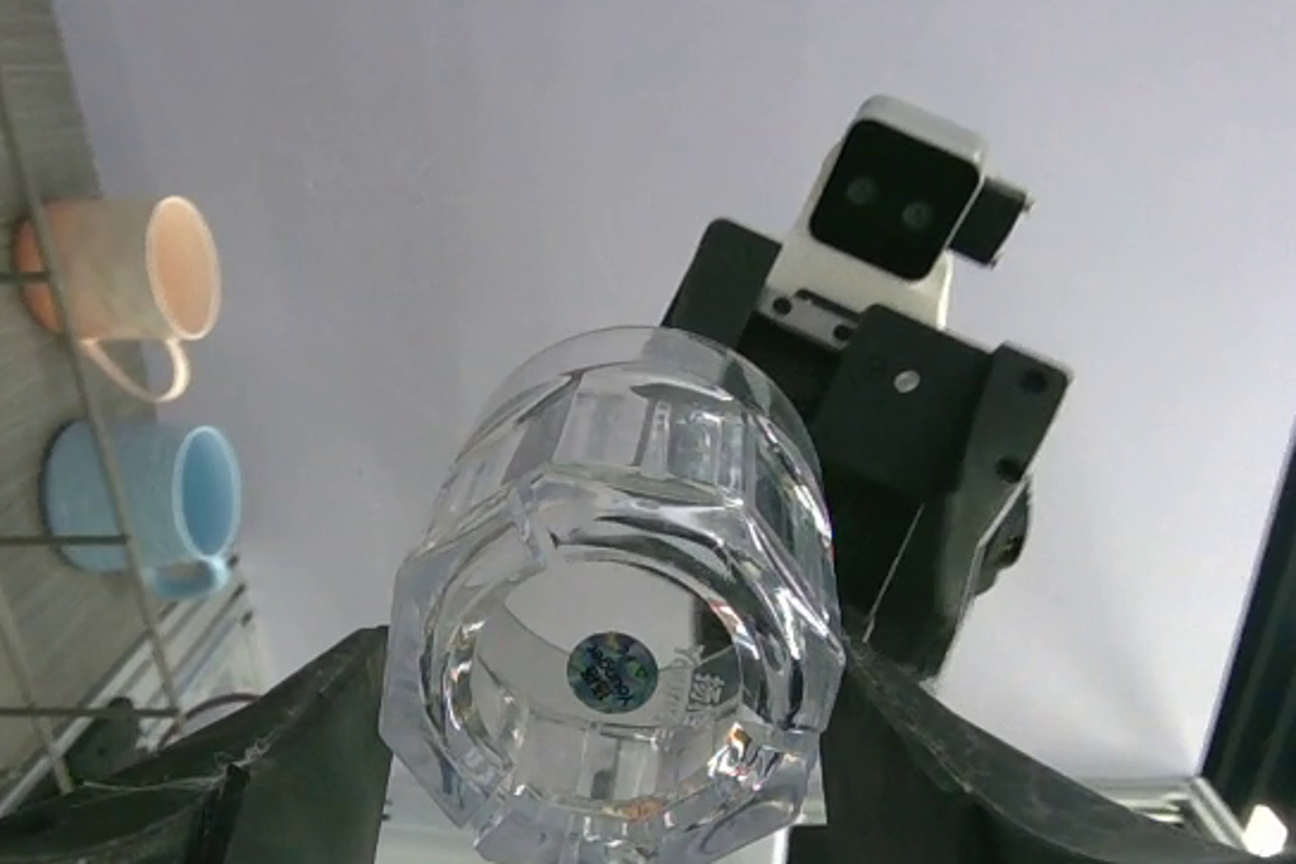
Which half, bottom or top, does the blue mug at (179, 472) occupy after the frame is given a three-quarter turn clockwise?

bottom

In image coordinates where y increases downward, which object has the smaller y value: the peach-orange mug at (139, 263) or the blue mug at (179, 472)?

the peach-orange mug

If I flick the peach-orange mug at (139, 263) sideways toward whichever left-or-right border of the image is farthest, does it go left or right?

right

Would you be wrong to say the blue mug at (179, 472) is in neither the centre nor the left of the picture?

yes

